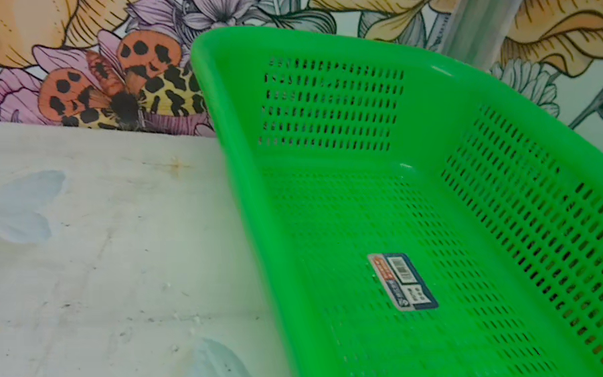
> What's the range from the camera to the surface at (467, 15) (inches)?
Roughly 18.0 in.
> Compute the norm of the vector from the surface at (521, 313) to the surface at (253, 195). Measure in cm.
About 23.4 cm.
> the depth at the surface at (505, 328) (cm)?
Somewhere near 30.2 cm.
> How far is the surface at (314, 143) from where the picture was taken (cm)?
About 42.4 cm.
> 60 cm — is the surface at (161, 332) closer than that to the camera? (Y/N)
Y
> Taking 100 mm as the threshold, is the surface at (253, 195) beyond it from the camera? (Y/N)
Y
